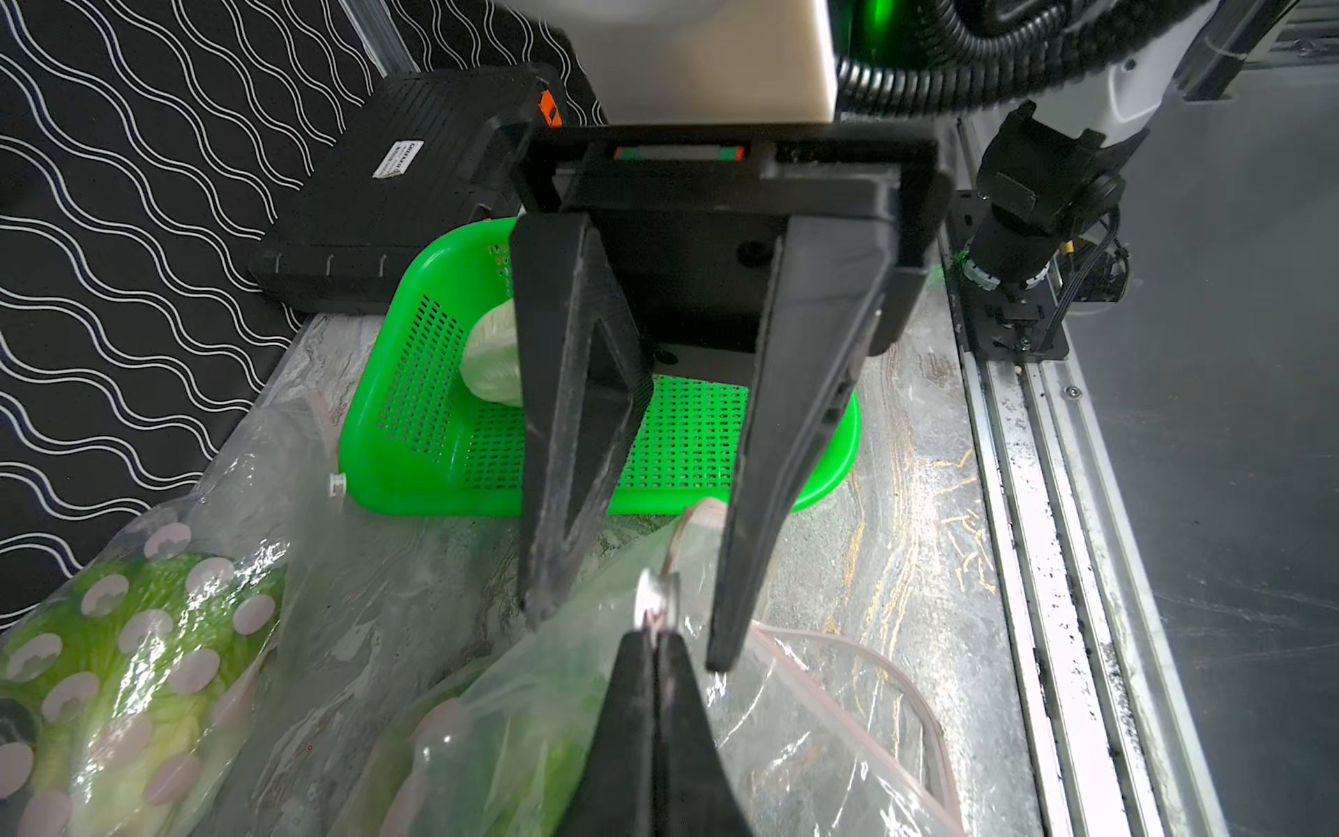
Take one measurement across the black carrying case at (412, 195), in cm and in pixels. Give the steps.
True size ≈ 38.2 cm
Edge pixels: (326, 313), (507, 66)
Apparent size = √((507 - 326)² + (313 - 66)²) = 306 px
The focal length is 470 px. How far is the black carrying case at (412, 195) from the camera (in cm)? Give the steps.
Depth = focal length · true size / apparent size = 470 · 38.2 / 306 = 58.7 cm
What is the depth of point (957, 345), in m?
0.425
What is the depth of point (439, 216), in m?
0.499
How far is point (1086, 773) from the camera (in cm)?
27.7
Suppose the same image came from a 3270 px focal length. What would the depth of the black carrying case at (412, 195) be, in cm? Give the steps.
Depth = focal length · true size / apparent size = 3270 · 38.2 / 306 = 408.2 cm
